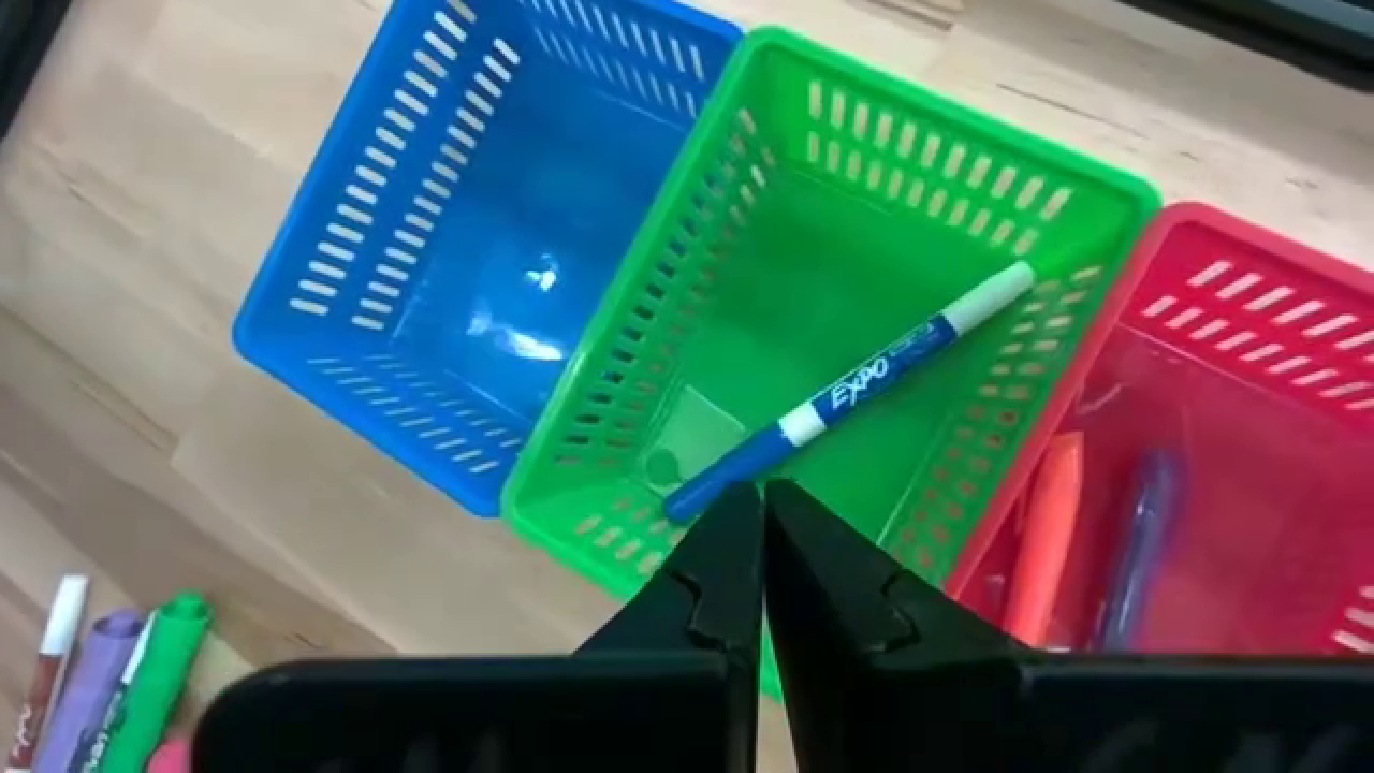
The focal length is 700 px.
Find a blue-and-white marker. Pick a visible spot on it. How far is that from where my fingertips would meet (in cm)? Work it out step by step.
Where the fingertips would meet: pixel (767, 509), depth ≈ 10.9 cm
Blue-and-white marker: pixel (849, 398), depth ≈ 21.4 cm
Forward = object depth - fingertip depth = 21.4 - 10.9 = 10.5 cm
Right of the fingertips ≈ 3.5 cm
Down from the fingertips ≈ -1.6 cm
Straight-line distance = √(forward² + right² + down²) = √(10.5² + 3.5² + (-1.6)²) = 11.2 cm
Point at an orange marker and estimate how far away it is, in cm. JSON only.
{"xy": [1050, 516], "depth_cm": 20.1}
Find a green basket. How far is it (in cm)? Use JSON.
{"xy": [859, 282], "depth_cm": 22.8}
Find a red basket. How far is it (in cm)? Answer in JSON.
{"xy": [1267, 409], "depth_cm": 19.9}
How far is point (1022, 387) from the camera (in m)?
0.181
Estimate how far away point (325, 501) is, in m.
0.276
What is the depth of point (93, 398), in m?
0.307
